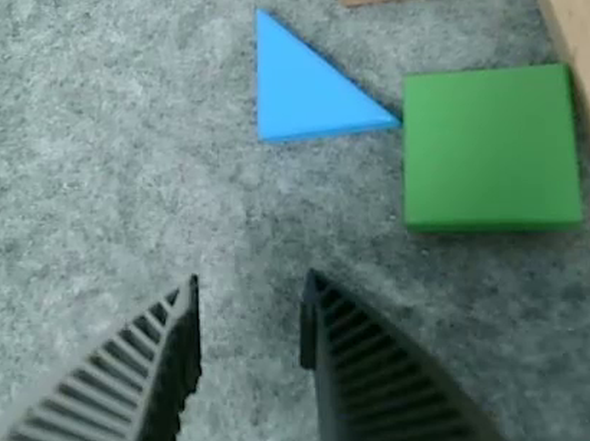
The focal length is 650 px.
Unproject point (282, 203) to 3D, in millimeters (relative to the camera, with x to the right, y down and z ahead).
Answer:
(-3, -4, 143)

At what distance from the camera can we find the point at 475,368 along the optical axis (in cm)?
12.8

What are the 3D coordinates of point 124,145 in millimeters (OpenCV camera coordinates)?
(-41, -18, 154)

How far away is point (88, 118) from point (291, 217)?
5.8 cm

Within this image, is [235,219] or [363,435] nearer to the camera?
[363,435]

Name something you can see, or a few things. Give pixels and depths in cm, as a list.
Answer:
- light blue triangle (305, 94): 14.3 cm

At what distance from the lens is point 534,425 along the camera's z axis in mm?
124

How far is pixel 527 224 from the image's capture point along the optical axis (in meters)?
0.127

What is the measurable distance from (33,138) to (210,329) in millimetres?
67

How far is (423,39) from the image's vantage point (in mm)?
143

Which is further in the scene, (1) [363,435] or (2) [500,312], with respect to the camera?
(2) [500,312]

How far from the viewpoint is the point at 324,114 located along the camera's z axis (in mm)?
141

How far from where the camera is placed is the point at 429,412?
0.301ft

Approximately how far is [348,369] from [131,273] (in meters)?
0.065

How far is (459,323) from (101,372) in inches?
2.74

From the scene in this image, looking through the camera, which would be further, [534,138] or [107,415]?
[534,138]

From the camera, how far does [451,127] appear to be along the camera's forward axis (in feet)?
0.431

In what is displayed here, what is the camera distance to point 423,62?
0.142 metres
